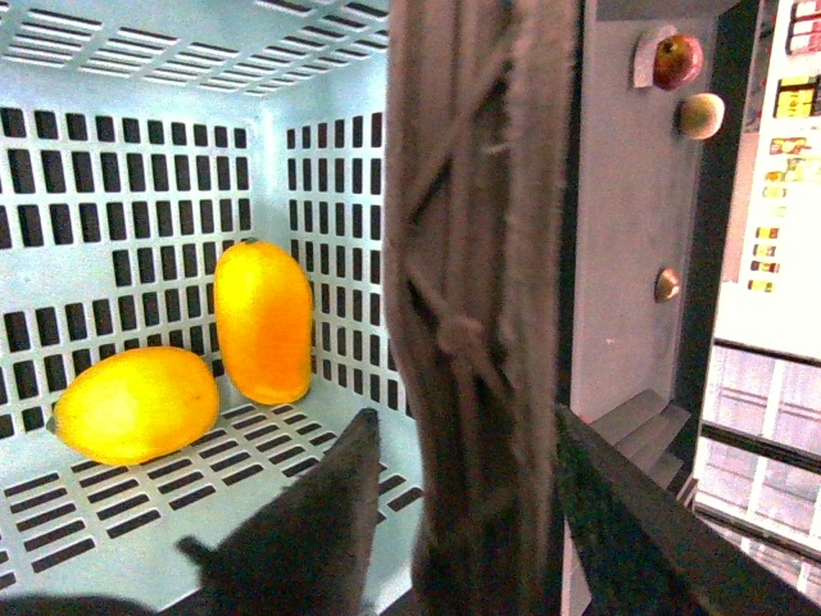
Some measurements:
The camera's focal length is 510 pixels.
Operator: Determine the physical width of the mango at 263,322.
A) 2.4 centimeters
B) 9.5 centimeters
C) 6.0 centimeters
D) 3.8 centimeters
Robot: C
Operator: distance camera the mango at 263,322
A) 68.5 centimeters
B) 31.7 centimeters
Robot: B
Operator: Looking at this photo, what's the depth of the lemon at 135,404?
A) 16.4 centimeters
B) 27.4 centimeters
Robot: B
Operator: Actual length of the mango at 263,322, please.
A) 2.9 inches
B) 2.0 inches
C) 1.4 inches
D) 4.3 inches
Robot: D
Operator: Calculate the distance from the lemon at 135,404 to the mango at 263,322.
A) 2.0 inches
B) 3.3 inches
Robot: B
